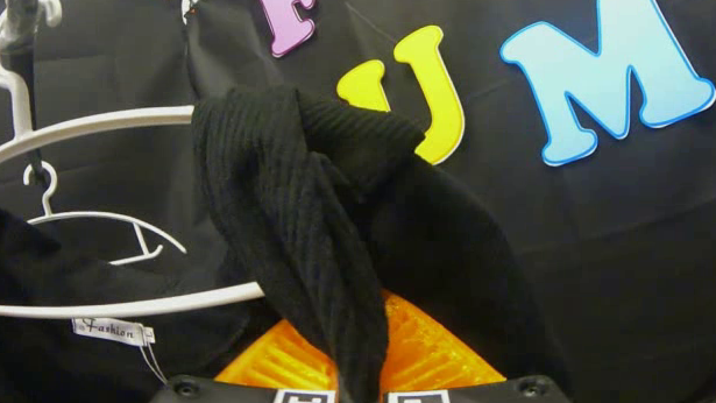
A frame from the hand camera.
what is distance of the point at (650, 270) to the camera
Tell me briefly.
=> Somewhere near 54.3 cm.
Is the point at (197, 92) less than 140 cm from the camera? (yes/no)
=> Yes
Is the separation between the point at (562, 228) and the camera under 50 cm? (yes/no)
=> No
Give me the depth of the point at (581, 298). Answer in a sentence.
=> I'd estimate 63.1 cm.
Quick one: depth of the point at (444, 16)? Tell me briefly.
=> Approximately 65.9 cm.
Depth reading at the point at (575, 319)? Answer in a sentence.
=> It's roughly 64.5 cm from the lens.
